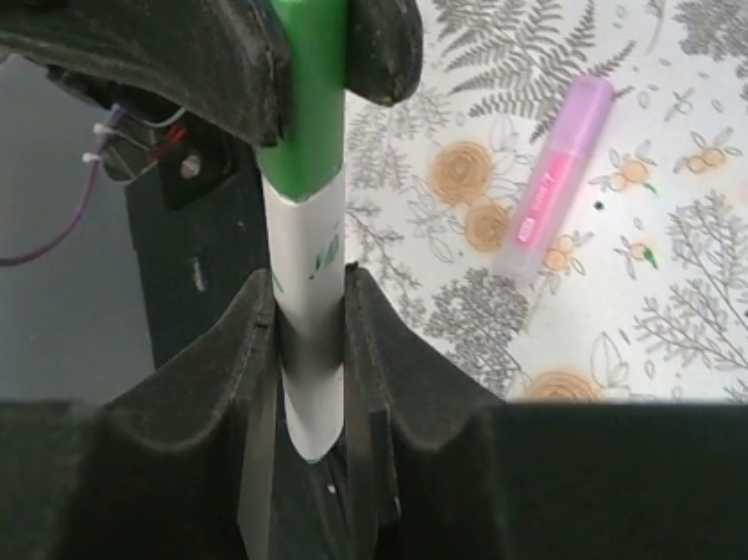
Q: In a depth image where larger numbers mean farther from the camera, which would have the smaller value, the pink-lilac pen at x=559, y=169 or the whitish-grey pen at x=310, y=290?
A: the whitish-grey pen
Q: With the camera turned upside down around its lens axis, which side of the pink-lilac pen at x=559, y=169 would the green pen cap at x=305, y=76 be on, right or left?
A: right
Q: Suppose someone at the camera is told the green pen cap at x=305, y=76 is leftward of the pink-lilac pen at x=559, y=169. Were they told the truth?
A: yes
